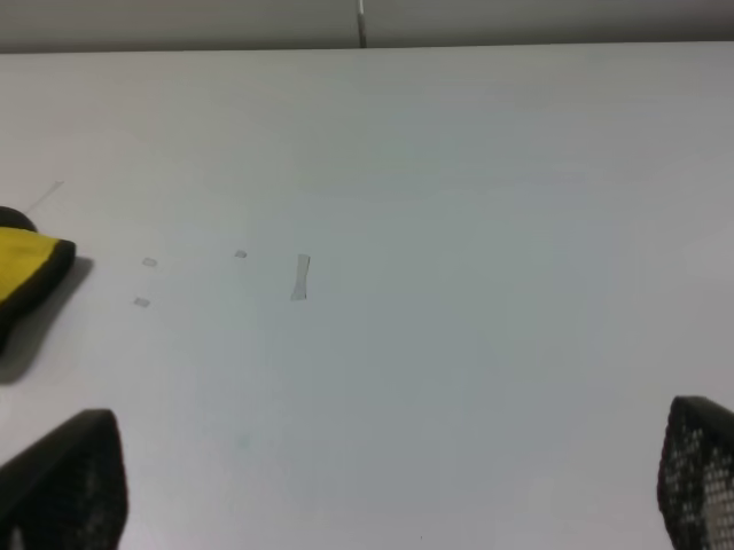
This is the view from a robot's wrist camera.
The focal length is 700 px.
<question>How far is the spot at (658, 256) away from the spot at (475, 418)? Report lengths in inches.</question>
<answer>6.6 in.</answer>
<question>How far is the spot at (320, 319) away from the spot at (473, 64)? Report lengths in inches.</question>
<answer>11.2 in.</answer>
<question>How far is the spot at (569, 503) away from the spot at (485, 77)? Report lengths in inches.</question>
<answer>14.1 in.</answer>
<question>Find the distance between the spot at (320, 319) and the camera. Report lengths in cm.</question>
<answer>43.1 cm.</answer>
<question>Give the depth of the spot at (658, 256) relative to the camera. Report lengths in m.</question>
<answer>0.447 m.</answer>
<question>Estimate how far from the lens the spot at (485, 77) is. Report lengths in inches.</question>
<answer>22.7 in.</answer>
